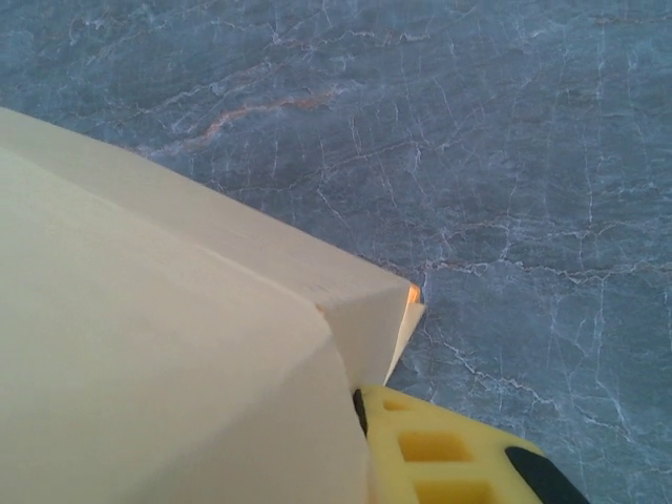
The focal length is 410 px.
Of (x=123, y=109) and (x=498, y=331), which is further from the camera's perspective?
(x=123, y=109)

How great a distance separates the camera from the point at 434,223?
193 millimetres

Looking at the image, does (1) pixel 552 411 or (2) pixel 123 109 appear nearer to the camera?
(1) pixel 552 411

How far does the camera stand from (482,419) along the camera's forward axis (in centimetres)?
16.6

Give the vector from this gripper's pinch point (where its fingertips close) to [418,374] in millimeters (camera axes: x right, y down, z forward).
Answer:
(34, 20, 85)

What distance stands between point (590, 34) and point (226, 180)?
201 mm

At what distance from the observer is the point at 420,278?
7.44 inches

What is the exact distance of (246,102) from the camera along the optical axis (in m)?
0.249

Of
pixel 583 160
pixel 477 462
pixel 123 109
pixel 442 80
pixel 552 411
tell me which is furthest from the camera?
pixel 123 109

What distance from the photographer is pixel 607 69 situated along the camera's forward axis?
0.611 ft

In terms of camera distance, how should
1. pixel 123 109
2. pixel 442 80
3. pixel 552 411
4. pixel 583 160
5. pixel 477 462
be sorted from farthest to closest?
pixel 123 109 > pixel 442 80 > pixel 583 160 > pixel 552 411 > pixel 477 462

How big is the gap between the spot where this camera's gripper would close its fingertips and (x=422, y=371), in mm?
94

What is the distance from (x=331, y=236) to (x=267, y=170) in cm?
5.7

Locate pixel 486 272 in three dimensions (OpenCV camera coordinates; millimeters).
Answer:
(64, 11, 180)

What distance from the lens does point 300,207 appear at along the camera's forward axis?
21.8 cm

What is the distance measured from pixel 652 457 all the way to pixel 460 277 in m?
0.093

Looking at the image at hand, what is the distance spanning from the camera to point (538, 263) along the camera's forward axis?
0.175 meters

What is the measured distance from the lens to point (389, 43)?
0.746 feet

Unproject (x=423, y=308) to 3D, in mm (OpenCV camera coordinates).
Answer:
(38, 27, 185)

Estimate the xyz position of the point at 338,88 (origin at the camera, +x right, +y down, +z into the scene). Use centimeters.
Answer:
(-0.1, -9.0, 23.0)

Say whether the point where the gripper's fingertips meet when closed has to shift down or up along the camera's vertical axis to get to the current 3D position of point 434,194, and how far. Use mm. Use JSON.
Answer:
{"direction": "up", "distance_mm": 61}

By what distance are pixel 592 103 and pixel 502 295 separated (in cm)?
9.7

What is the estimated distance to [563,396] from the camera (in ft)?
0.524

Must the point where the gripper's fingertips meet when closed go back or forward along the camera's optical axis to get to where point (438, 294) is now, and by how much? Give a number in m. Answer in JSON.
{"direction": "forward", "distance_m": 0.091}

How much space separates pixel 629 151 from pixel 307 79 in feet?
0.549

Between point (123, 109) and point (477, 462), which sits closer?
point (477, 462)

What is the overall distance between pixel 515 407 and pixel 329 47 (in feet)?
0.694
